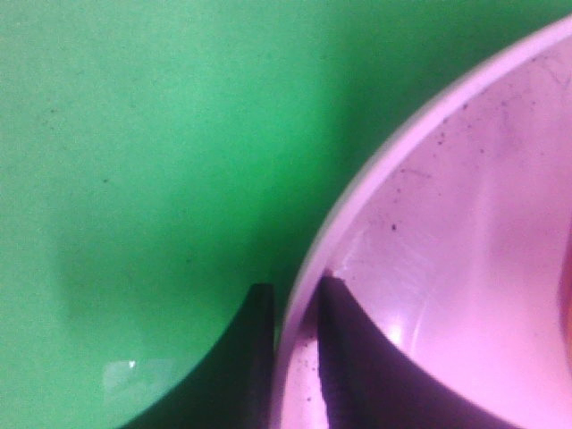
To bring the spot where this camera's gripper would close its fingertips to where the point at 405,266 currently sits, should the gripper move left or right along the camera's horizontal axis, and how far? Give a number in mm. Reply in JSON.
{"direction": "right", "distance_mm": 32}

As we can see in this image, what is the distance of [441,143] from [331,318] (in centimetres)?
5.3

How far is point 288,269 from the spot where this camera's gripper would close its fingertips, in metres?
0.012

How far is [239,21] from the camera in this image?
108 mm

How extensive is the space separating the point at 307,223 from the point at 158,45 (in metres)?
0.058

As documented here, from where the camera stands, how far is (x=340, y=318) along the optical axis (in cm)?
9.7

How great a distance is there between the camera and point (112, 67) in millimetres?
108

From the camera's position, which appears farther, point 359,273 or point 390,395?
point 359,273

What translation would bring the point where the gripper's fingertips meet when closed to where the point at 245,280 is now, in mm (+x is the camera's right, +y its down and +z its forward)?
(-12, -9, 4)

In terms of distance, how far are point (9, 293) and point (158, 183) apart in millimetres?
50

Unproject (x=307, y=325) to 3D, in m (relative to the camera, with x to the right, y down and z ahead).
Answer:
(0.005, 0.032, 0.114)

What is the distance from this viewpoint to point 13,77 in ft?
0.350

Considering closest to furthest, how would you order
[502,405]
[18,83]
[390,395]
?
[390,395] < [18,83] < [502,405]

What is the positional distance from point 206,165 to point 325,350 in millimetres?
54

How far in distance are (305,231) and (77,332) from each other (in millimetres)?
68

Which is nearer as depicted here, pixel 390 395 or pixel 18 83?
pixel 390 395

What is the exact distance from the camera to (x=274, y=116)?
11.4cm

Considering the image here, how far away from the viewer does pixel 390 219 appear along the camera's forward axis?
11.7 centimetres

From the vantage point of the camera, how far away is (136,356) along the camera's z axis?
127 millimetres

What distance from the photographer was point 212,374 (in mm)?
73

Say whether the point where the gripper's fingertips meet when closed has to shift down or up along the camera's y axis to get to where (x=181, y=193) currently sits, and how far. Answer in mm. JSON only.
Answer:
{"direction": "up", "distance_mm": 33}

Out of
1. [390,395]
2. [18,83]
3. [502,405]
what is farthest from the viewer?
[502,405]

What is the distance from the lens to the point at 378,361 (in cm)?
8.2

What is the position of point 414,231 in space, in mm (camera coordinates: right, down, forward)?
(34, 9, 118)

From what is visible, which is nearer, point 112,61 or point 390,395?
point 390,395

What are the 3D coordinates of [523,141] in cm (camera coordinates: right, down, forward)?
(6.1, -1.5, 11.6)

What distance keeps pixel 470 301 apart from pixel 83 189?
0.353ft
